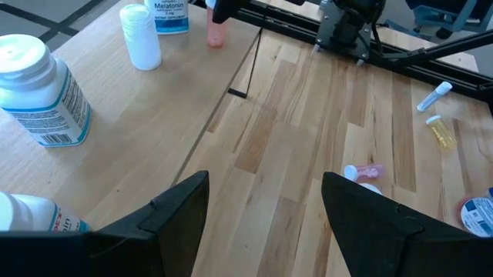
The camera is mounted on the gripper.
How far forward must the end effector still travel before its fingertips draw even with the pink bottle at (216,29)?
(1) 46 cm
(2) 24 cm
(2) 24 cm
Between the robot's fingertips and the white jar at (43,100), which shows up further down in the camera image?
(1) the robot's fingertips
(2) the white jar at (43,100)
(1) the robot's fingertips
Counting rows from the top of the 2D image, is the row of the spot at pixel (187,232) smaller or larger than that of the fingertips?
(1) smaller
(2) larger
(2) larger
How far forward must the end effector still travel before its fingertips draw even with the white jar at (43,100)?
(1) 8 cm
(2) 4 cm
(1) 8 cm
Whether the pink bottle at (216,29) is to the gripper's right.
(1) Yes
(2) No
(2) No
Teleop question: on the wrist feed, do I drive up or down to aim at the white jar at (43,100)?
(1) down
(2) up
(2) up
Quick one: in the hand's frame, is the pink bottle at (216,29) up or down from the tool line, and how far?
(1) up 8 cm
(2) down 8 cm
(1) up 8 cm
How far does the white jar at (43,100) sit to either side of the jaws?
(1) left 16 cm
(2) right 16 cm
(1) left 16 cm
